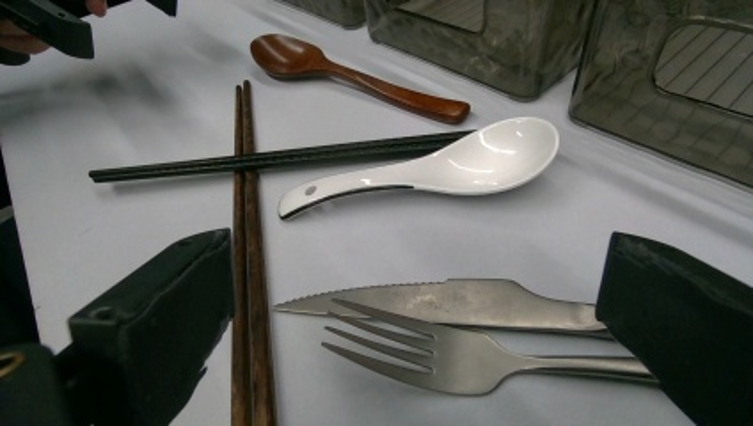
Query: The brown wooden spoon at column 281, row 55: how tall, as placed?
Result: about 22 millimeters
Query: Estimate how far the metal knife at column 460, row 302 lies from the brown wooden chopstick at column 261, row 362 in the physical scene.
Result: about 77 millimeters
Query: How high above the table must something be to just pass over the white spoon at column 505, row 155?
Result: about 21 millimeters
